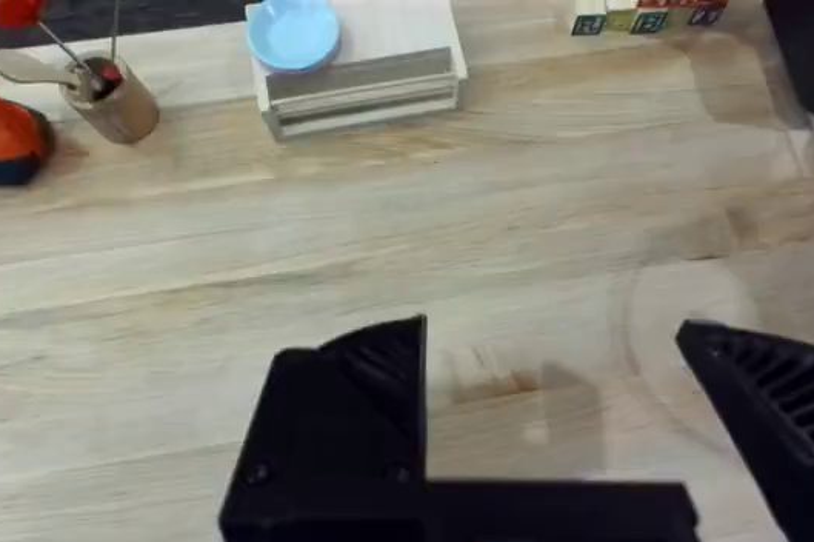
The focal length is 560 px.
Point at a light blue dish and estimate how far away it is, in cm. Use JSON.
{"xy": [291, 28], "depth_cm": 49.0}
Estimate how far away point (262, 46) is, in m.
0.483
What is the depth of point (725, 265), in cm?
50.7
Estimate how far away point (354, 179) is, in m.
0.524
